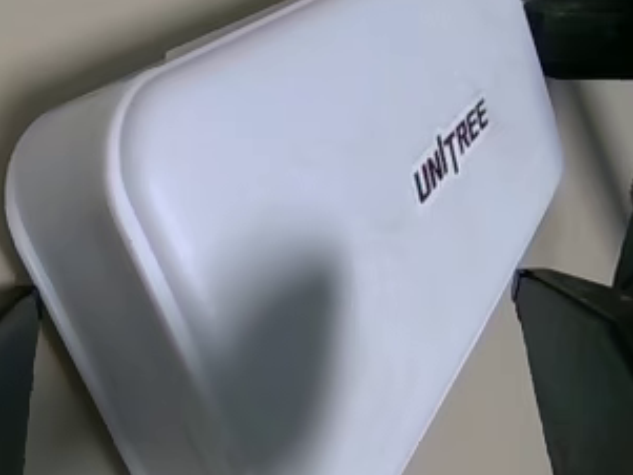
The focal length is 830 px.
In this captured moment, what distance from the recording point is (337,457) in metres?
0.143

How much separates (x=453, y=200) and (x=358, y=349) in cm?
6.1

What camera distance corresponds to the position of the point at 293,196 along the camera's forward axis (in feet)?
0.472

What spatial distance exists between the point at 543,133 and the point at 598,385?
18.0 centimetres

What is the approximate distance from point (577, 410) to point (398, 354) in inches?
2.37

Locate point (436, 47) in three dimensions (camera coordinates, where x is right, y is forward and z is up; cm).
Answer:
(2.9, 21.0, 4.6)

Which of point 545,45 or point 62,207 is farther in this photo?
point 545,45

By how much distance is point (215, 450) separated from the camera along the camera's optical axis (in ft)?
0.409

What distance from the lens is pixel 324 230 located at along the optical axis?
151mm

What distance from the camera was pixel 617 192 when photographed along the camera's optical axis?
49.3 centimetres

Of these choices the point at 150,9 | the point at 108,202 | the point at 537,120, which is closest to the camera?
the point at 108,202

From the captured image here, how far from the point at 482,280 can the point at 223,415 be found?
103 millimetres

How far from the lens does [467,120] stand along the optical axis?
218 millimetres

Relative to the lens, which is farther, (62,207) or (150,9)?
(150,9)

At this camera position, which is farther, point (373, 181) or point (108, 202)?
point (373, 181)

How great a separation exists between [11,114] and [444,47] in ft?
0.392

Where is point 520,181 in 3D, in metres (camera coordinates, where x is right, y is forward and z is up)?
(0.057, 0.246, 0.015)

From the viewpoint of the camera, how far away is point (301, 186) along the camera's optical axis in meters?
0.146

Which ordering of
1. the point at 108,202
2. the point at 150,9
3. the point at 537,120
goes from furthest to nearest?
the point at 537,120, the point at 150,9, the point at 108,202

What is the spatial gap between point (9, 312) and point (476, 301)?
0.401 ft

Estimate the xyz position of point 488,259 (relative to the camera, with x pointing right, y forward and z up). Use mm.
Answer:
(43, 214, -6)

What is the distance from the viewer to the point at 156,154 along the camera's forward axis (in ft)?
0.383

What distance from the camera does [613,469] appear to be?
0.319ft
